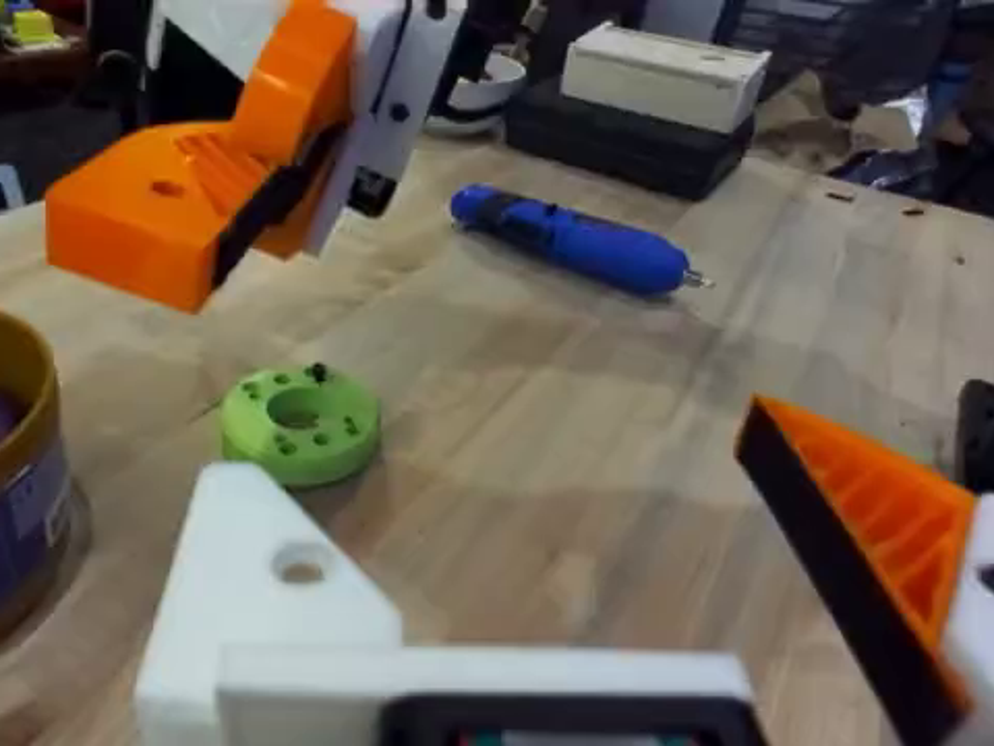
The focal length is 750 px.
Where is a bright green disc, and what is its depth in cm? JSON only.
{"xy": [299, 411], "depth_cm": 43.5}
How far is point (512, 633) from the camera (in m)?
0.334
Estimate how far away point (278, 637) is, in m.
0.121
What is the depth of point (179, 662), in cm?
11.5
